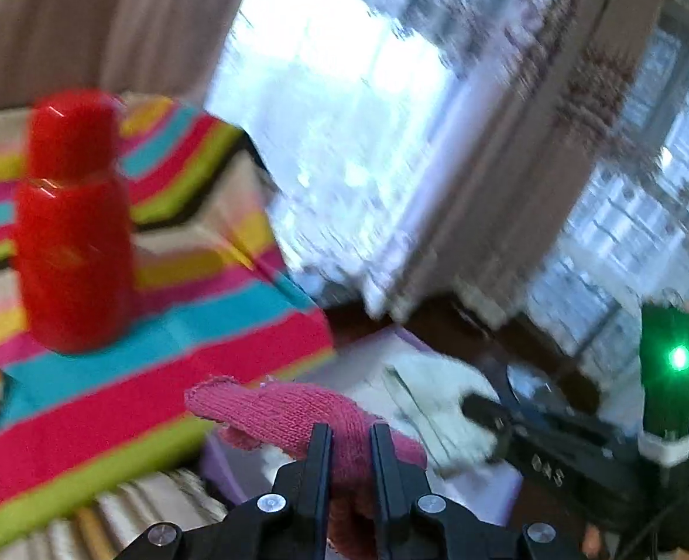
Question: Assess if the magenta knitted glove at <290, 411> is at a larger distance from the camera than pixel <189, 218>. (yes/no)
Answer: no

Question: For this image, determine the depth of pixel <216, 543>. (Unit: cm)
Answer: Around 5.5 cm.

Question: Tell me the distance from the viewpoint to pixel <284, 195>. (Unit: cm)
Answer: It's roughly 102.7 cm from the lens.

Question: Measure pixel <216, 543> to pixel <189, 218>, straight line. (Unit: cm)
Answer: Estimated: 52.7 cm.

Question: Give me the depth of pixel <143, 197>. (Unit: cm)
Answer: Estimated at 51.8 cm.

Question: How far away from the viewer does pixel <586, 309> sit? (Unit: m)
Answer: Maybe 1.618 m.

